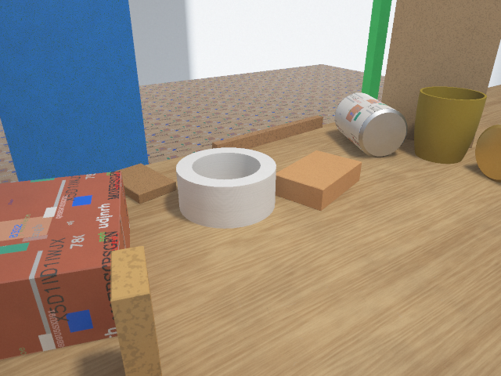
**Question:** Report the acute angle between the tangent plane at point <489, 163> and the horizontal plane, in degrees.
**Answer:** 90

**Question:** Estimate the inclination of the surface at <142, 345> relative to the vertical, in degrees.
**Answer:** 0

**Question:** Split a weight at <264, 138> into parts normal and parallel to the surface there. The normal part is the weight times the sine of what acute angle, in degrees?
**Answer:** 0

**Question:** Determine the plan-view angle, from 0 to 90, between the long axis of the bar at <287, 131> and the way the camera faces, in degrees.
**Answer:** 50

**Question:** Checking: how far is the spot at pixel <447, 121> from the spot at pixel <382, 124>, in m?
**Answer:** 0.083

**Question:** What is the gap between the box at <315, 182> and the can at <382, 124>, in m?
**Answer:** 0.068

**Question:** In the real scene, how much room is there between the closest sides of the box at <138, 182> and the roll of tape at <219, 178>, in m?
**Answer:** 0.017

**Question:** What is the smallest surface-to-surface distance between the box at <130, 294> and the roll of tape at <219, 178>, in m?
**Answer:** 0.159

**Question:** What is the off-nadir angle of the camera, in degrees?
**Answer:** 64

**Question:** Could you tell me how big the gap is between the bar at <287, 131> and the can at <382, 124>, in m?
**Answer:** 0.046

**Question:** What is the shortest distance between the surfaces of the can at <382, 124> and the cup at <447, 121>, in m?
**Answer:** 0.015

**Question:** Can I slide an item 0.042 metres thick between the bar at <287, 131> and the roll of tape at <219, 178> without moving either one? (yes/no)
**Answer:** yes

